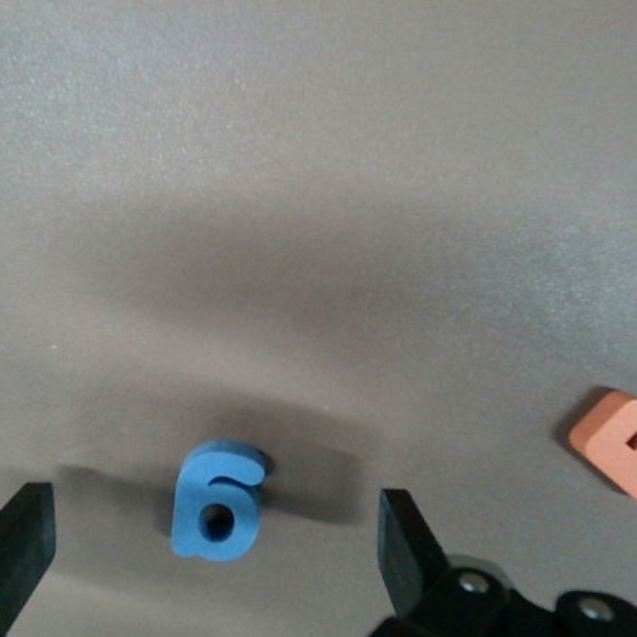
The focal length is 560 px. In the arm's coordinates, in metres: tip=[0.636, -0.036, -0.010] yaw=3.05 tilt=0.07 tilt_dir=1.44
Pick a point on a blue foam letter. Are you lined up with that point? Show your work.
Blue foam letter: pixel (216, 499)
Spot straight below the gripper: (216, 514)
Offset right in the image: about 0.001 m
Offset up in the image: about 0.012 m
Image right, in the arm's axes = (cos(yaw), sin(yaw)) = (cos(3.05), sin(3.05)) = (-0.996, 0.091)
Image up, in the arm's axes = (-sin(yaw), cos(yaw)) = (-0.091, -0.996)
Move = offset right * image right + offset up * image up = 0.001 * (-0.996, 0.091) + 0.012 * (-0.091, -0.996) = (-0.002, -0.012) m
Goal = tip + move = (0.636, -0.036) + (-0.002, -0.012) = (0.634, -0.048) m
Distance to move = sqrt((-0.002)^2 + (-0.012)^2) = 0.012 m
Lined up (within 0.02 m)? 0.012 < 0.02, so yes
